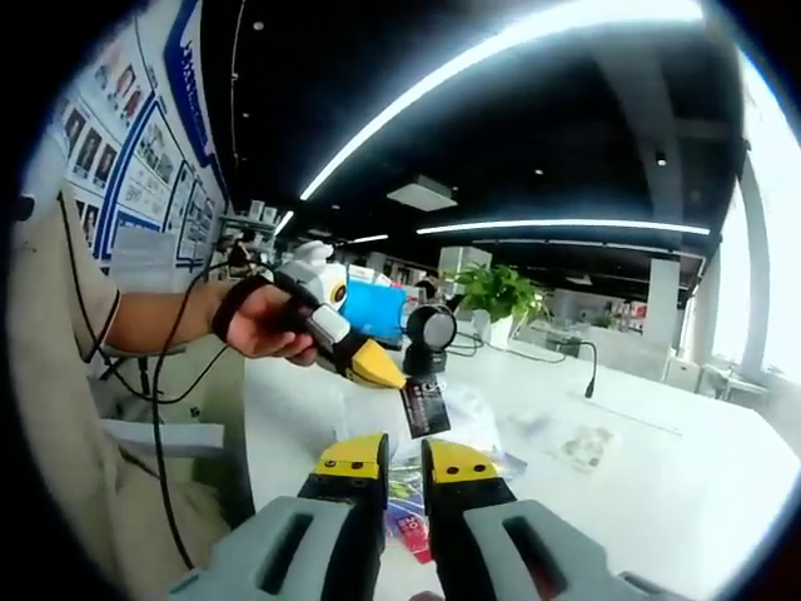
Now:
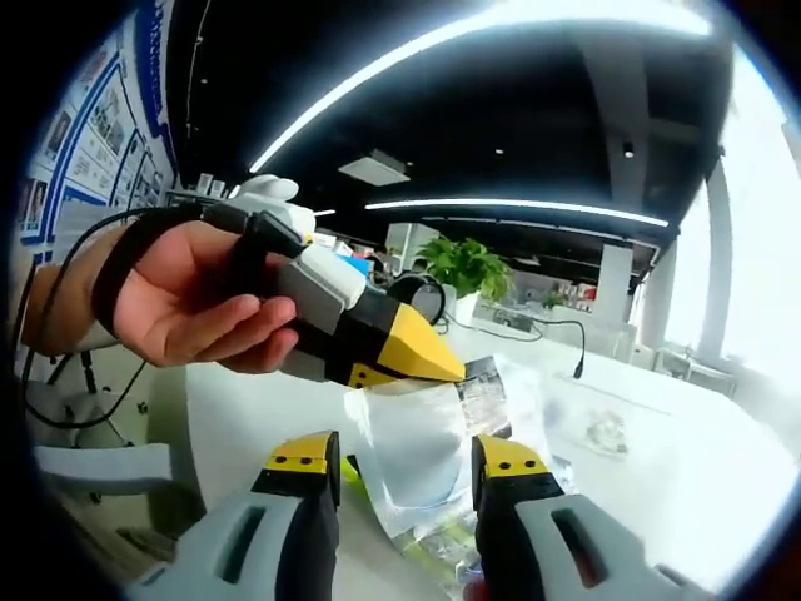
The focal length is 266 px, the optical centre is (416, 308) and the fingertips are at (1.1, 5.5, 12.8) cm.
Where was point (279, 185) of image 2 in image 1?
[318, 251]
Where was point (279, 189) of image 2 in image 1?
[318, 253]
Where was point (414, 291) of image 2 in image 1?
[426, 320]
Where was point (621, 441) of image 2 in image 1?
[598, 454]
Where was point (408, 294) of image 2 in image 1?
[423, 323]
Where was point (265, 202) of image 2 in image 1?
[307, 268]
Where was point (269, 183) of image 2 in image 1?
[311, 249]
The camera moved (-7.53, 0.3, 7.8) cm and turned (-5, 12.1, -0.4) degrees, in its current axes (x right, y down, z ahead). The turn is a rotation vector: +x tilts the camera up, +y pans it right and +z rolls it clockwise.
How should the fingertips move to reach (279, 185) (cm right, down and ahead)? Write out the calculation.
In image 1: (318, 251)
Lens distortion: too large to triangulate
Estimated depth ≈ 15.6 cm
Right of the camera ≈ -9.7 cm
Down from the camera ≈ -8.7 cm
Offset = (right, down, depth) − fingertips = (-9.7, -8.7, 15.6) − (1.1, 5.5, 12.8) = (-10.8, -14.2, 2.8) cm
Between the fingers? no
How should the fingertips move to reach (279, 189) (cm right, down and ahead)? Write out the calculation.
In image 1: (318, 253)
Lens distortion: too large to triangulate
Estimated depth ≈ 15.6 cm
Right of the camera ≈ -9.7 cm
Down from the camera ≈ -8.4 cm
Offset = (right, down, depth) − fingertips = (-9.7, -8.4, 15.6) − (1.1, 5.5, 12.8) = (-10.8, -13.9, 2.8) cm
Between the fingers? no
